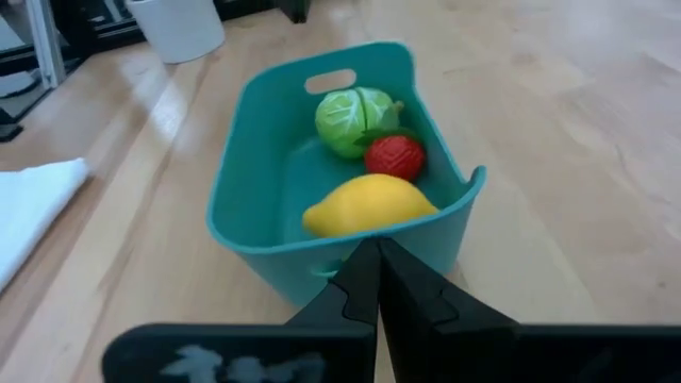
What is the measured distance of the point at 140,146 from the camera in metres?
0.308

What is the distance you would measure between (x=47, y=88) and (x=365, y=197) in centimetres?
54.8

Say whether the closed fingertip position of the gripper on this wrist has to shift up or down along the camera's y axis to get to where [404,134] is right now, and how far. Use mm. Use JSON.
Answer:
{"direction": "up", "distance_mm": 52}

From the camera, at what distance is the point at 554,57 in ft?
0.907

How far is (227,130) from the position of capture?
29.9cm

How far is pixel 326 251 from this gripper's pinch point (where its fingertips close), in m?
0.016

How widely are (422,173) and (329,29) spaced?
0.986ft

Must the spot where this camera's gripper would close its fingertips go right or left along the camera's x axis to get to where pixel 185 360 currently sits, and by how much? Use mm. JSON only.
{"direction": "left", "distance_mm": 27}

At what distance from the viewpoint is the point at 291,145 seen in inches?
9.55

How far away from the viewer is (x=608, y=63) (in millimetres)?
256

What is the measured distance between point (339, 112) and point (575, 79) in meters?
0.182

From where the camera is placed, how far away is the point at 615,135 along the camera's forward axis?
0.671ft

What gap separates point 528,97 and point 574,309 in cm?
16.3

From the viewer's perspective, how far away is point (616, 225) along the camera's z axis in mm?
164

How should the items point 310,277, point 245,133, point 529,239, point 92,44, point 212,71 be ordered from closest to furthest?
point 310,277
point 529,239
point 245,133
point 212,71
point 92,44

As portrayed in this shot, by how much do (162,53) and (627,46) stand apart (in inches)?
19.26

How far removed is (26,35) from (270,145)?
0.646 m

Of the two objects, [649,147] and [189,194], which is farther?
[189,194]

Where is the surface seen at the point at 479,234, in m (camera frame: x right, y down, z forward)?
(0.070, 0.021, 0.175)

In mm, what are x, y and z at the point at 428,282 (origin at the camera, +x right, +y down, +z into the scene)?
(18, 19, 72)

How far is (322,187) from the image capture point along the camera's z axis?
21.8 centimetres

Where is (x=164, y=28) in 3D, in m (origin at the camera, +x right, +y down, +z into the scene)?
(-0.214, -0.198, 0.411)

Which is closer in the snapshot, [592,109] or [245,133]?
[245,133]

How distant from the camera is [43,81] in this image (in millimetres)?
475

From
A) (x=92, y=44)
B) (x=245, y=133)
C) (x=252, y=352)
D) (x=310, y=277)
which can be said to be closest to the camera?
(x=252, y=352)

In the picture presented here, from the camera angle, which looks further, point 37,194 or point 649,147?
point 37,194

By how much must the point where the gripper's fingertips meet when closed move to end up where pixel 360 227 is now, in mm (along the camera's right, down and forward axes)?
(-3, -4, 34)
